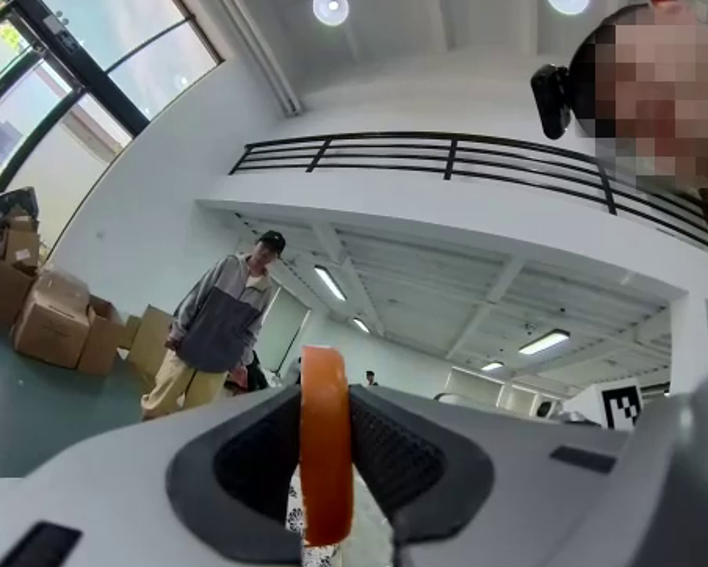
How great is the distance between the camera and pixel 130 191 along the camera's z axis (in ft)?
6.45

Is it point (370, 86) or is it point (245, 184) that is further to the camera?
point (370, 86)

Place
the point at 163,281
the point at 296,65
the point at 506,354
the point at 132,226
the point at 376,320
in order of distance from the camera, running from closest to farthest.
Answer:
the point at 132,226 < the point at 163,281 < the point at 296,65 < the point at 506,354 < the point at 376,320

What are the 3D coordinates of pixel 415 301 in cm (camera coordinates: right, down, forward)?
(99.6, 29.1, 381.2)

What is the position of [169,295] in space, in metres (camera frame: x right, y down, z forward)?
(-2.623, 0.198, 2.782)

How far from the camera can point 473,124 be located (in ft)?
7.84

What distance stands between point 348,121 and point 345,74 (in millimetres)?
1307

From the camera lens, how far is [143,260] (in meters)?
2.33

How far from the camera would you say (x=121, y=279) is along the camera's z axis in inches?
82.94

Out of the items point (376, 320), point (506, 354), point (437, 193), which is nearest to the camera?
point (437, 193)

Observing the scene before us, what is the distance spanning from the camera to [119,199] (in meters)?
1.87

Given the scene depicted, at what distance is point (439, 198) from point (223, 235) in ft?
10.54

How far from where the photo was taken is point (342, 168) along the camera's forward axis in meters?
2.42

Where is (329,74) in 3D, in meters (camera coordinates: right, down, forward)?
(-0.316, -3.871, 3.472)

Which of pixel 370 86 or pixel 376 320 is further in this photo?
pixel 376 320

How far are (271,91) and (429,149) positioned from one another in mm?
3185

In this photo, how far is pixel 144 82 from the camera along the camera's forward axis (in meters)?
1.70

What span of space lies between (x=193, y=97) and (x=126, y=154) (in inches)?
49.61

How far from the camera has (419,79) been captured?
2.69 metres

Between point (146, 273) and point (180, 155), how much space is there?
1678mm

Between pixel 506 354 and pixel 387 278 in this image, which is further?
pixel 506 354

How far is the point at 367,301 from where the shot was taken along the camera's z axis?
457.4 cm

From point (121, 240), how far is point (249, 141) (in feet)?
8.33
